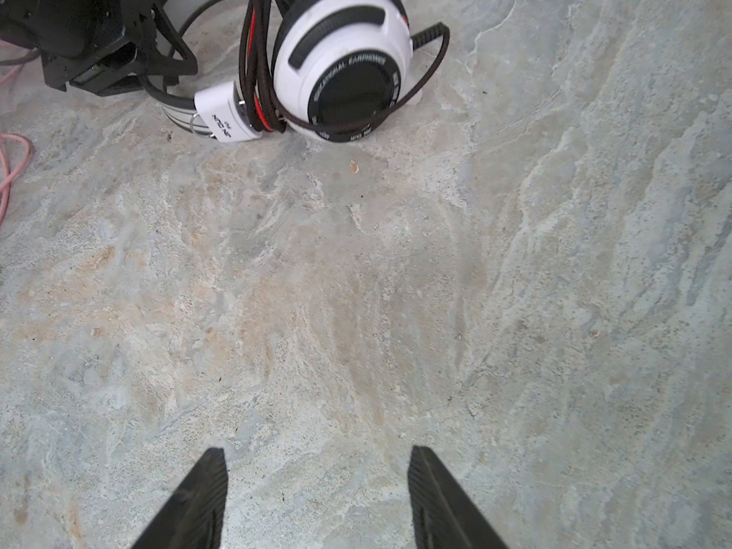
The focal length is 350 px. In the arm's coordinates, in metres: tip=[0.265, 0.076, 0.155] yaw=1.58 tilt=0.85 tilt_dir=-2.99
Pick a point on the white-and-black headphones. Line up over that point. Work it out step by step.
White-and-black headphones: at (341, 45)
Spot straight below the gripper: (345, 436)
Gap right in the image ≈ 0.011 m
Gap up in the image ≈ 0.203 m
Image right, in the arm's axes = (cos(yaw), sin(yaw)) = (cos(1.58), sin(1.58)) = (-0.009, 1.000)
Image up, in the arm's axes = (-sin(yaw), cos(yaw)) = (-1.000, -0.009)
Move = gap right × image right + gap up × image up = 0.011 × (-0.009, 1.000) + 0.203 × (-1.000, -0.009) = (-0.203, 0.009) m
Goal = tip + move = (0.265, 0.076) + (-0.203, 0.009) = (0.062, 0.085) m
Distance to move = √((-0.203)² + 0.009²) = 0.203 m
Lined up before moving (within 0.02 m)? 0.203 ≥ 0.02, so no
